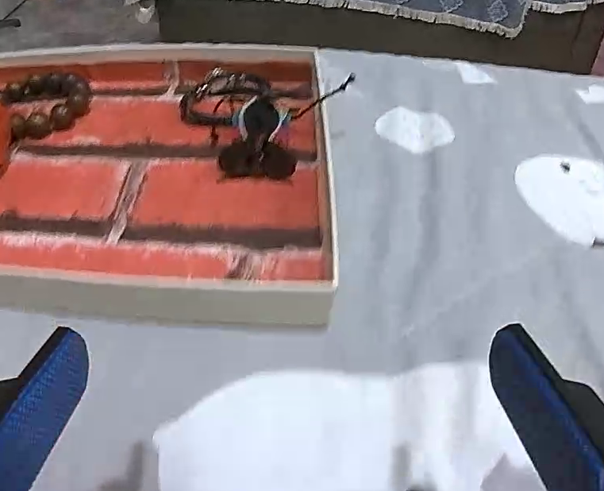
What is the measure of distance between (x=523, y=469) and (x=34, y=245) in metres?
0.284

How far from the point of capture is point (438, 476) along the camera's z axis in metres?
0.187

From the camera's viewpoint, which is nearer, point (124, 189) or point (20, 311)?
point (20, 311)

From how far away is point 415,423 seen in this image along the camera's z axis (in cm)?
20.4

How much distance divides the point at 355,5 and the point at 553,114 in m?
1.202

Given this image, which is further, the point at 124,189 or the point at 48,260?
the point at 124,189

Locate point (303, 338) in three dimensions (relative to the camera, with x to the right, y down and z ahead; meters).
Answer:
(0.001, 0.045, 0.235)

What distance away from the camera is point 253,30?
1451mm

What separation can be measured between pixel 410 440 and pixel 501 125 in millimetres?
269

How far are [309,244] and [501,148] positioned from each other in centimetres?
17.5

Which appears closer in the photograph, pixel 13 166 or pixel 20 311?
pixel 20 311

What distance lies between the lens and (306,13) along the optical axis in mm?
1417

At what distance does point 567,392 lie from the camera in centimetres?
8.1

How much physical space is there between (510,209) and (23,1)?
10.531 feet

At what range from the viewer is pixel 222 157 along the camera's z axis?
11.78 inches

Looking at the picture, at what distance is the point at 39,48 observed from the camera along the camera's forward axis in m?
2.020

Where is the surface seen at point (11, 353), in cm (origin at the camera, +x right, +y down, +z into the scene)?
(-14.5, 5.8, 21.3)

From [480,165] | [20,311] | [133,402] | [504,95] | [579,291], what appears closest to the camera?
[133,402]

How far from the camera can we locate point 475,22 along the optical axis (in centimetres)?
145.4

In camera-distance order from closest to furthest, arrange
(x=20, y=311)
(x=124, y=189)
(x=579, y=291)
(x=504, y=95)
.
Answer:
(x=20, y=311), (x=579, y=291), (x=124, y=189), (x=504, y=95)

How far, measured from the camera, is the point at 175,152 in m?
0.325

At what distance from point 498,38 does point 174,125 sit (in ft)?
5.056

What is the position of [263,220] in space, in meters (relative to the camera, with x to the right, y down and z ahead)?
(-0.023, -0.015, 0.286)
